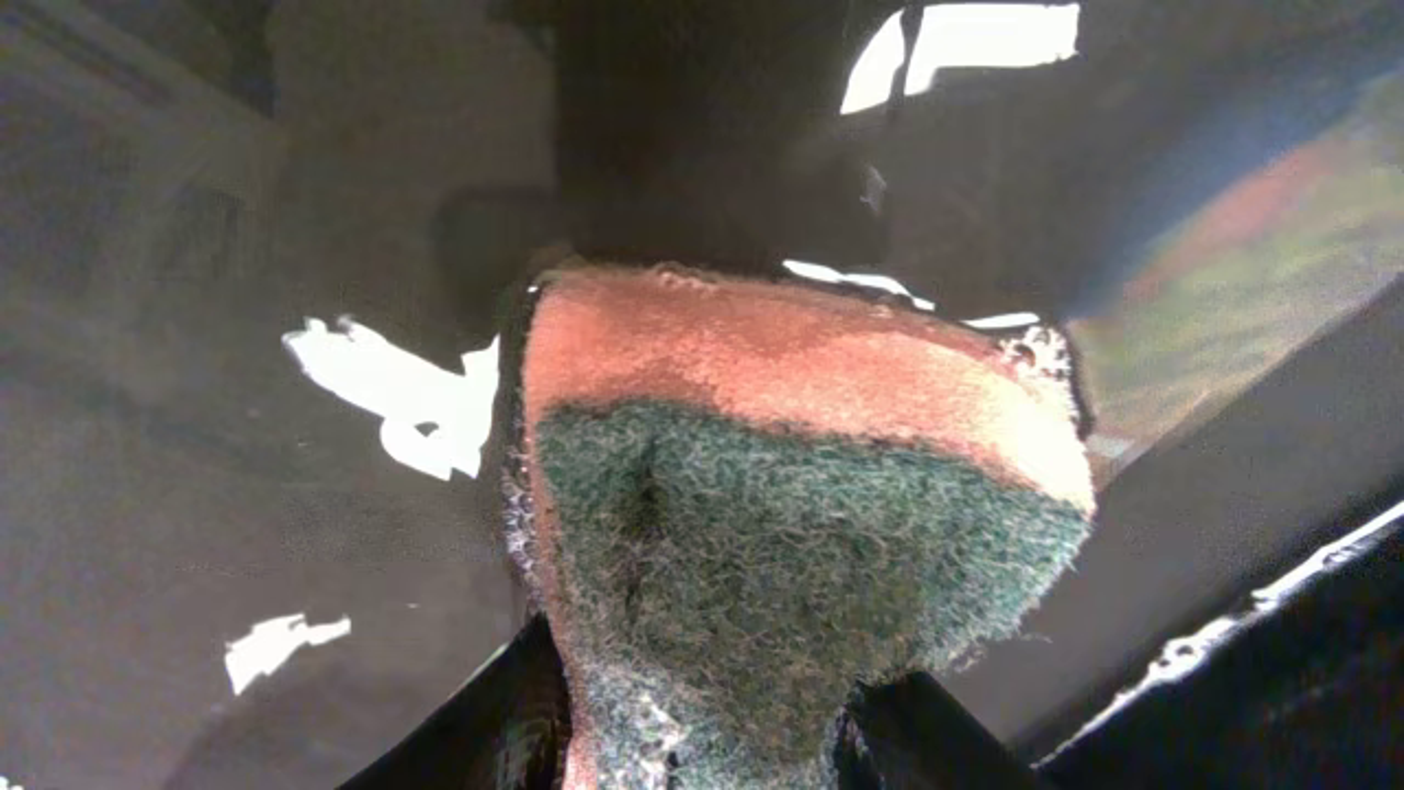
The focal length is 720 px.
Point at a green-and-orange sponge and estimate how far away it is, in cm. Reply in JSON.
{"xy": [793, 505], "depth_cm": 6.1}
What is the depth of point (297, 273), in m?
0.070
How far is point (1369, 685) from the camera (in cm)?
8.6
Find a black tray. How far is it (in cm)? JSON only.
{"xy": [220, 439], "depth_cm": 7.9}
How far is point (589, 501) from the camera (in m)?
0.063
